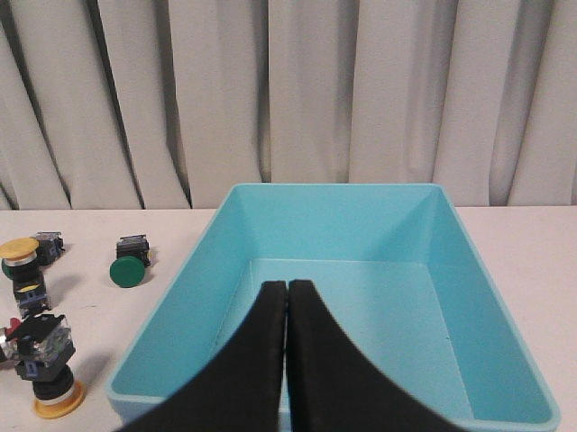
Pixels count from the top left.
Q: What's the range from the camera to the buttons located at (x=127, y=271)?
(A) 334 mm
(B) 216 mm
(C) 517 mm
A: (C)
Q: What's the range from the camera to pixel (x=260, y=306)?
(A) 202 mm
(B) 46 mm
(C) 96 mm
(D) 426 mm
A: (C)
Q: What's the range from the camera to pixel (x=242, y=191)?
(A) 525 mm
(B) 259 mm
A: (A)
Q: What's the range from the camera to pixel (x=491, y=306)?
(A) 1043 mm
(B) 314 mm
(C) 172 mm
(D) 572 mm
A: (B)
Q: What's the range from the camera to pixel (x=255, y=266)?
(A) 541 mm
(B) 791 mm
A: (A)
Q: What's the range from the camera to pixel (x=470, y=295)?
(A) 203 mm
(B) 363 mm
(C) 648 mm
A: (B)
